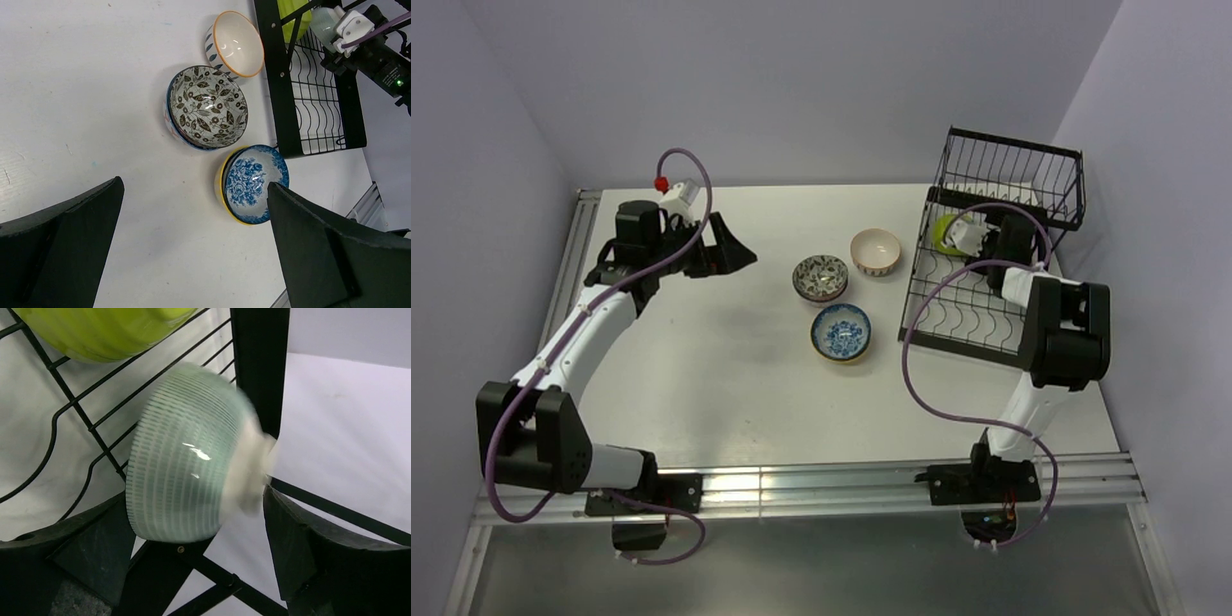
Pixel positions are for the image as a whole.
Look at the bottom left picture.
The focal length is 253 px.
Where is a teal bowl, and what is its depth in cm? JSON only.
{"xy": [186, 478], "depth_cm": 11.1}
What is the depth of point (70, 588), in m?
0.076
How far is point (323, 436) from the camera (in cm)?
30.2
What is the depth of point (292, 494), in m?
0.227
